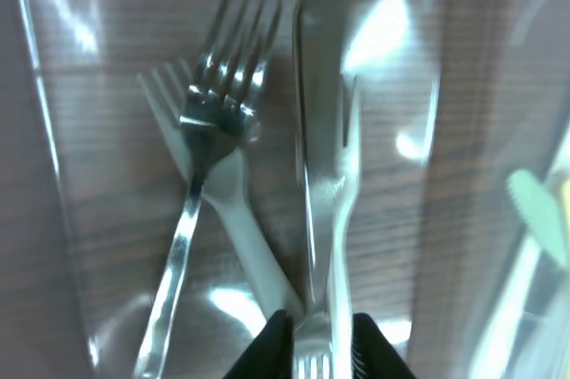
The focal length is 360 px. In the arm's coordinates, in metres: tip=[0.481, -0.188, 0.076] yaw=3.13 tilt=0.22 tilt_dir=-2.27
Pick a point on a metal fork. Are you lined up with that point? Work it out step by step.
Metal fork: pixel (215, 119)
Where the gripper would land: (298, 225)
Error right in the image ≈ -0.034 m
Error up in the image ≈ 0.049 m
Image right, in the arm's axes = (cos(yaw), sin(yaw)) = (cos(3.13), sin(3.13)) = (-1.000, 0.012)
Image up, in the arm's axes = (-sin(yaw), cos(yaw)) = (-0.012, -1.000)
Move = error right · image right + error up · image up = -0.034 · (-1.000, 0.012) + 0.049 · (-0.012, -1.000) = (0.033, -0.049) m
Goal = tip + move = (0.481, -0.188) + (0.033, -0.049) = (0.514, -0.237) m
Length of the move = √(0.033² + (-0.049)²) = 0.059 m
Lined up (within 0.02 m)? 0.059 ≥ 0.02, so no
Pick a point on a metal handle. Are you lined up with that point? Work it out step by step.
Metal handle: pixel (149, 368)
Where the gripper would land: (298, 225)
Error right in the image ≈ -0.078 m
Error up in the image ≈ -0.077 m
Image right, in the arm's axes = (cos(yaw), sin(yaw)) = (cos(3.13), sin(3.13)) = (-1.000, 0.012)
Image up, in the arm's axes = (-sin(yaw), cos(yaw)) = (-0.012, -1.000)
Move = error right · image right + error up · image up = -0.078 · (-1.000, 0.012) + (-0.077) · (-0.012, -1.000) = (0.079, 0.076) m
Goal = tip + move = (0.481, -0.188) + (0.079, 0.076) = (0.560, -0.112) m
Length of the move = √(0.079² + 0.076²) = 0.110 m
Lined up (within 0.02 m)? 0.110 ≥ 0.02, so no
